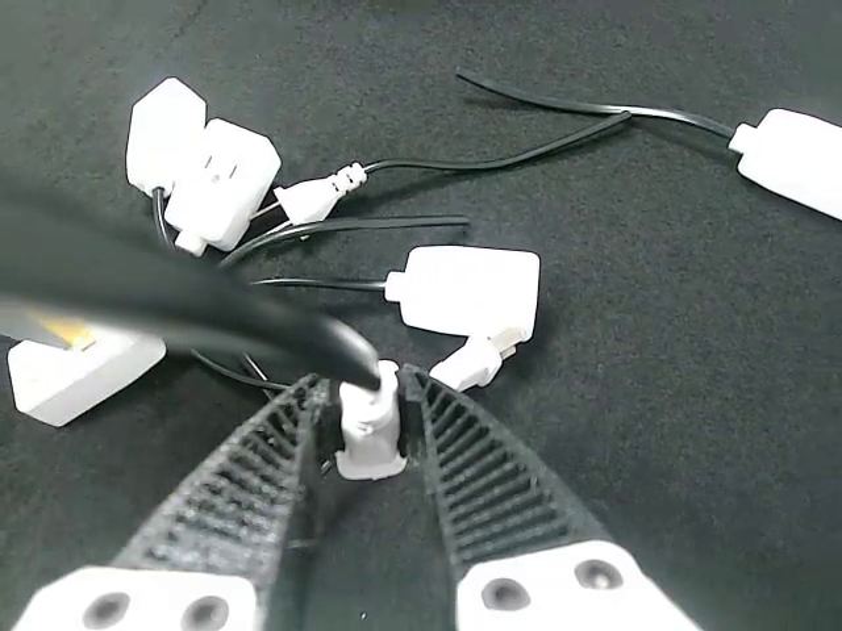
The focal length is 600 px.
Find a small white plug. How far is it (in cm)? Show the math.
Position in the image: (308, 203)
Edges: (284, 208), (361, 184)
Apparent span = √((361 − 284)² + (208 − 184)²) = 81 px
True span ≈ 3.3 cm
Distance = focal length × true span ÷ apparent span = 600 × 3.3 ÷ 81 = 24.4 cm
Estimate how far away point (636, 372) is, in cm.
21.3
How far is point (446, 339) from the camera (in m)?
0.224
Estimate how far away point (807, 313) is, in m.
0.220
